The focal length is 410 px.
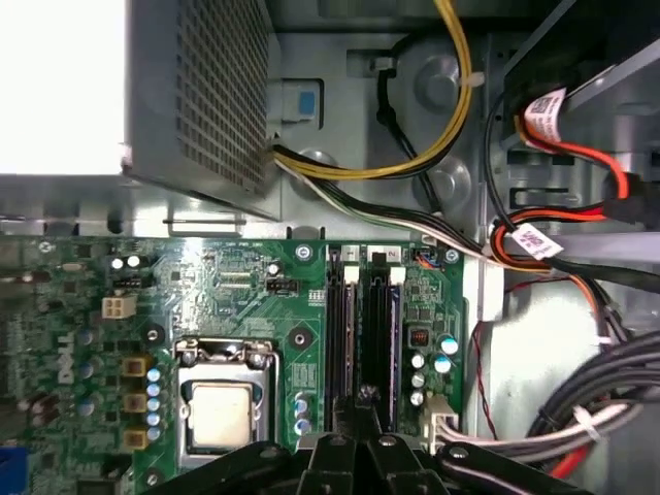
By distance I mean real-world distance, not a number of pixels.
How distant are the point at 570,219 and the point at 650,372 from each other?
58mm

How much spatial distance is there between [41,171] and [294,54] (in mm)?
177

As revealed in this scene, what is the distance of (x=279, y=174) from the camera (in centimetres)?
20.6

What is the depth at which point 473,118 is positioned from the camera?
0.676ft

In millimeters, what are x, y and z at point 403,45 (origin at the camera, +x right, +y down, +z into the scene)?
(38, -105, 205)

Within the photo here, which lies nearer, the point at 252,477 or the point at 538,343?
the point at 252,477

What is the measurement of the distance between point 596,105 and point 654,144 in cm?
7.6

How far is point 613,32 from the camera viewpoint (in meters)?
0.119

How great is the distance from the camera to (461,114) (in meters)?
0.155

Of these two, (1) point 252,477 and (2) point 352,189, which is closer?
(1) point 252,477

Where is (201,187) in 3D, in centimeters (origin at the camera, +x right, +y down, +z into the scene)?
(-3.0, -1.6, 9.7)

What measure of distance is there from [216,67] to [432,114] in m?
0.134

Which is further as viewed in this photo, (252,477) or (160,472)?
(160,472)

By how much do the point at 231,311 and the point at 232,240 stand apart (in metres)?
0.036

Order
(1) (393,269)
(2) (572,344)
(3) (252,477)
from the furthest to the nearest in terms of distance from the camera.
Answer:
(2) (572,344), (1) (393,269), (3) (252,477)

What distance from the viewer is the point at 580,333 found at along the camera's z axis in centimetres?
21.5

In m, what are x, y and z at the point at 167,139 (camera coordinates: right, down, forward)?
(-0.030, -0.021, 0.077)

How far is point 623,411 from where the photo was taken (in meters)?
0.142

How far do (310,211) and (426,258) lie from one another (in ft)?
0.206

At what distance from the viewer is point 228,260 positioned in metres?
0.205

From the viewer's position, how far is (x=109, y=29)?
2.41 inches

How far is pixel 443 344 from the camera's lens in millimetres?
194

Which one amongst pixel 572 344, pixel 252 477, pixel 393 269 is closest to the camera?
pixel 252 477
